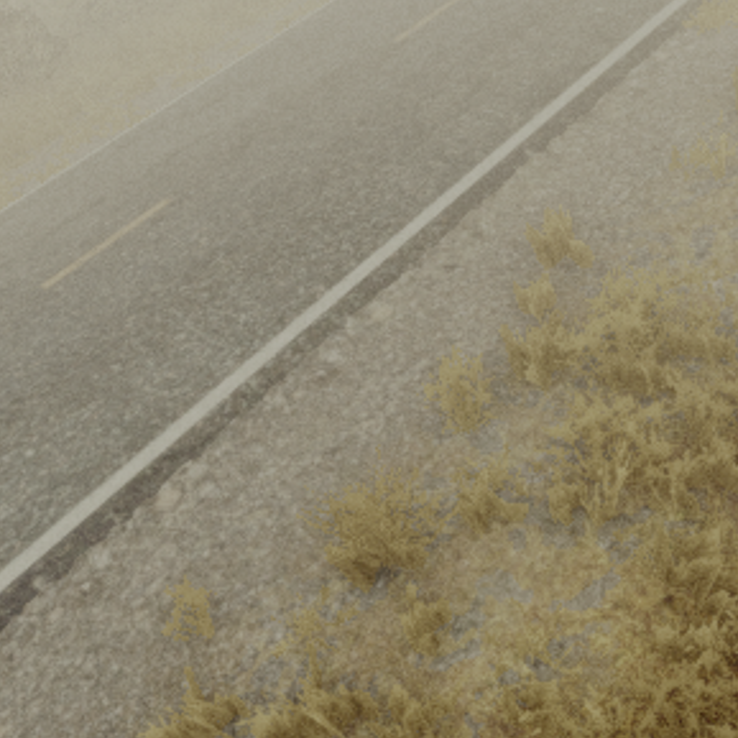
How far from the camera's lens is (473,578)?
15.3 ft

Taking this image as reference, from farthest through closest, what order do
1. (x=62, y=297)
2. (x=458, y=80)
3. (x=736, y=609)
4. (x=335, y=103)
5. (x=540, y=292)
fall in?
(x=335, y=103), (x=458, y=80), (x=62, y=297), (x=540, y=292), (x=736, y=609)

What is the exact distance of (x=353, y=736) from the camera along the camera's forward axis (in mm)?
4227

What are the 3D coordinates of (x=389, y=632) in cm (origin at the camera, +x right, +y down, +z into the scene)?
(13, 150, 462)

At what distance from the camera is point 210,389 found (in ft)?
22.4

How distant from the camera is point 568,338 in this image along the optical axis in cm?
555

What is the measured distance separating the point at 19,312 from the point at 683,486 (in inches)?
285

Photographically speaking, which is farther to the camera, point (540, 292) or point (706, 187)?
point (706, 187)

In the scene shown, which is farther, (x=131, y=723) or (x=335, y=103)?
(x=335, y=103)

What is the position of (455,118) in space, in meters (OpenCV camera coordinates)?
(0.99, -2.75, 9.03)

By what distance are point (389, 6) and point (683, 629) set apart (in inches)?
448

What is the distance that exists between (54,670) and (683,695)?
153 inches

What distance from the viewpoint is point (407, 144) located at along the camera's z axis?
8.95 meters

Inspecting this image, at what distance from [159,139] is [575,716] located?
405 inches

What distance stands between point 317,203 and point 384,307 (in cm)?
205

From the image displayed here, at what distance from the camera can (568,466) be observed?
4.75 m

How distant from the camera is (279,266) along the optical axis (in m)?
7.91

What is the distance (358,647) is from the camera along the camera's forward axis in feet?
15.1

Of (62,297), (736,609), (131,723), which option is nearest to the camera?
(736,609)

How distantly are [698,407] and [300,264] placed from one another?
4256mm

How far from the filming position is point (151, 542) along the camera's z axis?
5937mm

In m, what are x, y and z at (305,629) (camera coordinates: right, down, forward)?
(-0.35, 1.53, 4.79)

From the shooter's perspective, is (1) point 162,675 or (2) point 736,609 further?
(1) point 162,675
